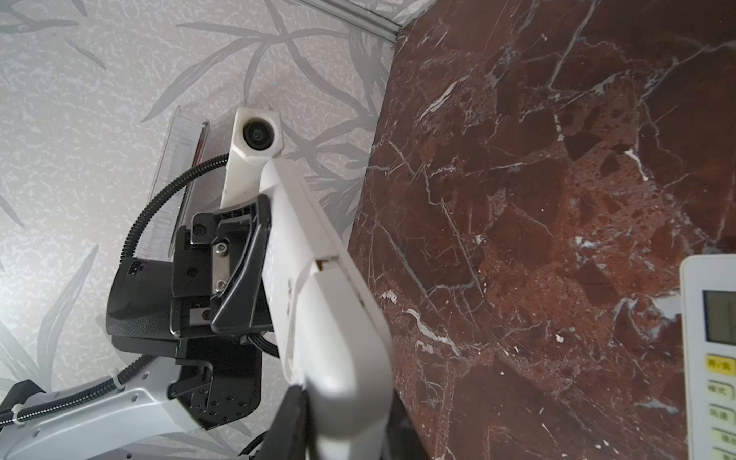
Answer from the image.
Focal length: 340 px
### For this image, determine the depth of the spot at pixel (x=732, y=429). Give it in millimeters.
188 mm

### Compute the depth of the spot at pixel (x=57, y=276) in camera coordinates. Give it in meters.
0.602 m

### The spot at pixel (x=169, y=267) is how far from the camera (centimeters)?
26.8 cm

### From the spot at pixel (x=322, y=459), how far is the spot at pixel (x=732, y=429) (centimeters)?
21.3 cm

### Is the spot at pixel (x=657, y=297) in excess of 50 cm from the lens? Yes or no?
No

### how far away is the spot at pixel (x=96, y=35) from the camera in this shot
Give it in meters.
0.570 m

